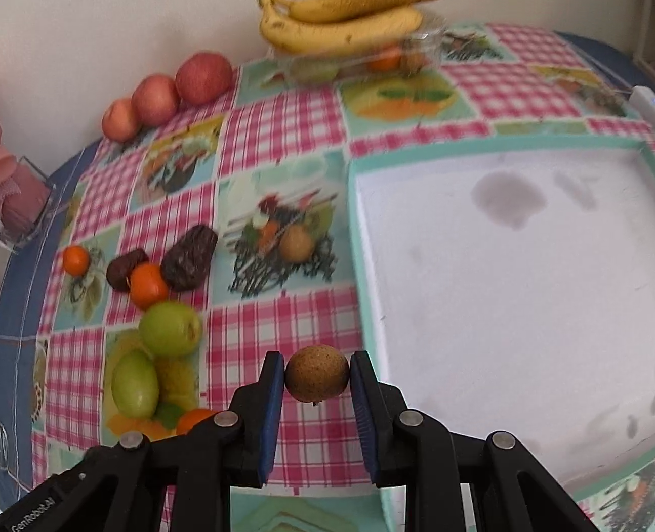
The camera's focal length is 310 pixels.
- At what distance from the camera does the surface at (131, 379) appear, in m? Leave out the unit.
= 0.17
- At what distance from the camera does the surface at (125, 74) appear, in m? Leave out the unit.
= 0.35
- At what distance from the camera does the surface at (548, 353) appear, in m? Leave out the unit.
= 0.15
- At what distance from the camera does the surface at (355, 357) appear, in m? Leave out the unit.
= 0.11
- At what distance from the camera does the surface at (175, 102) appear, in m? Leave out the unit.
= 0.35
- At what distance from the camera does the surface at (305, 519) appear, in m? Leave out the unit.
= 0.14
